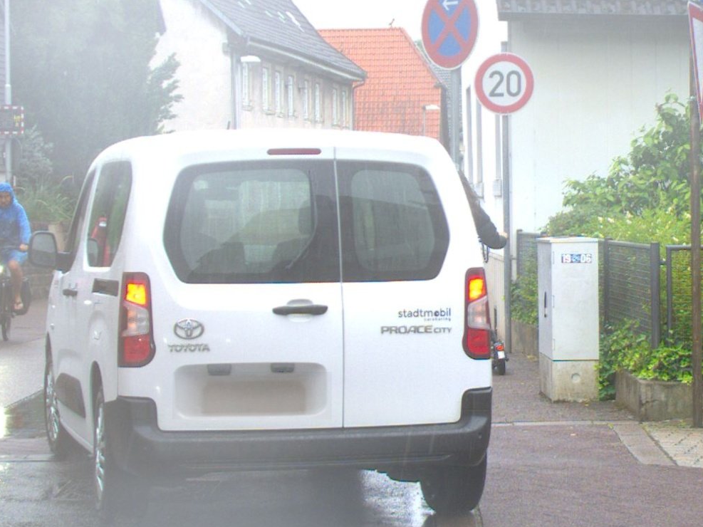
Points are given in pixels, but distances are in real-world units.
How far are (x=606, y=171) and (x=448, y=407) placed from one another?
13995 millimetres

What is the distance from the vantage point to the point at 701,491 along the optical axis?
12.4 m

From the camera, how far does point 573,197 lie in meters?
24.5

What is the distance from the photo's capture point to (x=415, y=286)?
10.6m

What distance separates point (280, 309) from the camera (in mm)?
10551

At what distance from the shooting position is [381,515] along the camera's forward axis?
35.4 ft

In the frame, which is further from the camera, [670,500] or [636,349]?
[636,349]

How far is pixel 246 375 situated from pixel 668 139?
13357 mm

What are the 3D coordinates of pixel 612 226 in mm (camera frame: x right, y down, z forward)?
(2167, -309, 20246)

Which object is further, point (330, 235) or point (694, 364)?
point (694, 364)

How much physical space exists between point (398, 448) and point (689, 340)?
510cm

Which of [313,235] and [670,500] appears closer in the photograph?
[313,235]

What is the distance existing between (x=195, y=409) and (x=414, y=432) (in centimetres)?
96

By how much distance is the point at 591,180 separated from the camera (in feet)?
80.2

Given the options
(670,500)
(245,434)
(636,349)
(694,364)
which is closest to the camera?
(245,434)

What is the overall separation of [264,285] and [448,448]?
1.07 meters

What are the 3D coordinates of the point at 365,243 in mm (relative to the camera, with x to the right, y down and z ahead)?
(60, -83, 10591)

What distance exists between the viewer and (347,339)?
10.6 meters

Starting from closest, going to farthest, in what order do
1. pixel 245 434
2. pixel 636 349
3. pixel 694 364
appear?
pixel 245 434 → pixel 694 364 → pixel 636 349

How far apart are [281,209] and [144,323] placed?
762 mm

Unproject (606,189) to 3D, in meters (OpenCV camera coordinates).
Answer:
(2.51, -0.72, 23.97)

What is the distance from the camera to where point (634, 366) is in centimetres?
1663

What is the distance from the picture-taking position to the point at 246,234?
34.7 ft
